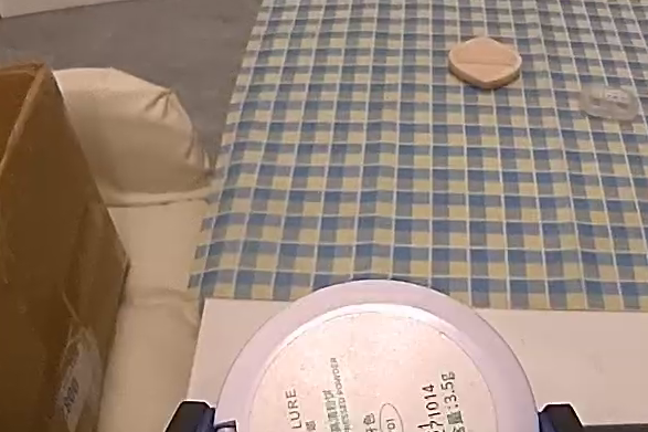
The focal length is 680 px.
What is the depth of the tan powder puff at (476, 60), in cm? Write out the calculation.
True size ≈ 7.2 cm
Opposite edges: (448, 52), (520, 73)
Apparent size = sqrt((520 - 448)^2 + (73 - 52)^2) = 75 px
Distance = focal length * true size / apparent size = 680 * 7.2 / 75 = 65.3 cm
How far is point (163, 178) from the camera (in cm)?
61.3
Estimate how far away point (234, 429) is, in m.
0.115
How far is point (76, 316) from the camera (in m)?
0.449
